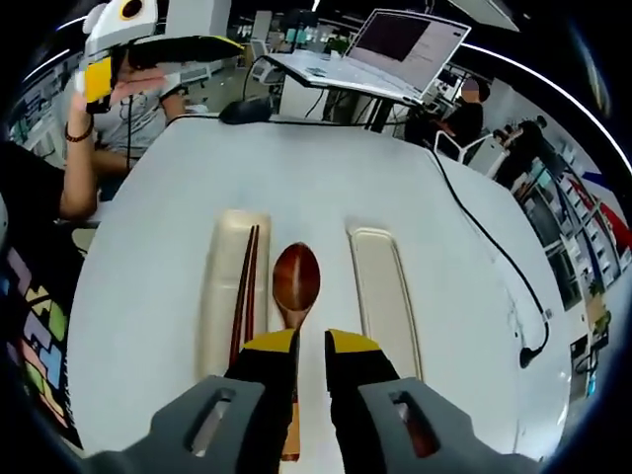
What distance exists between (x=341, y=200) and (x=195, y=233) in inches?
6.71

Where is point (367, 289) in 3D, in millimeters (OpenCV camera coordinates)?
(51, 50, 186)

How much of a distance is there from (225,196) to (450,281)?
0.289 meters

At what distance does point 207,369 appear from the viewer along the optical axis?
115 mm

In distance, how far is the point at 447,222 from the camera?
0.285m

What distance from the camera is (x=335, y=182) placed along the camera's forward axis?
0.271 m

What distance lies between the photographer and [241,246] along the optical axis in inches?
7.23

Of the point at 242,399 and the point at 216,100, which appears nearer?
the point at 242,399

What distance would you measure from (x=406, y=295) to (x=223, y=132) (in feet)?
1.175

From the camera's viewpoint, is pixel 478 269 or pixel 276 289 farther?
pixel 478 269

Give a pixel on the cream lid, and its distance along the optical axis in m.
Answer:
(383, 296), 0.185 m

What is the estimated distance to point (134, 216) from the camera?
172mm

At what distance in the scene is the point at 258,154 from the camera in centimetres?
27.5

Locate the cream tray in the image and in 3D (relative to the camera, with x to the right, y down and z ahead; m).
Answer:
(228, 286), at (-0.070, 0.042, 0.159)

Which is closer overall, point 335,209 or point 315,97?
point 335,209

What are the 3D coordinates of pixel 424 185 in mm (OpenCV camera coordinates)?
(200, -93, 332)

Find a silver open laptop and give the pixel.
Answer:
[380,49]

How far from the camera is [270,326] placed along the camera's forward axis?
0.148m

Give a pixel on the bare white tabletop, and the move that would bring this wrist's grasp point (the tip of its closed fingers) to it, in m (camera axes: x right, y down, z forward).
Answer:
(306, 178), offset (-0.020, -0.131, 0.136)

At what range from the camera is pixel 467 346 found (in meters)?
0.165

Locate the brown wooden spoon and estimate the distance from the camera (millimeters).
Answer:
(294,286), 159 millimeters

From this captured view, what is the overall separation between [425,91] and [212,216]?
0.429 meters

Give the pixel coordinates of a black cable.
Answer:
(505, 254)
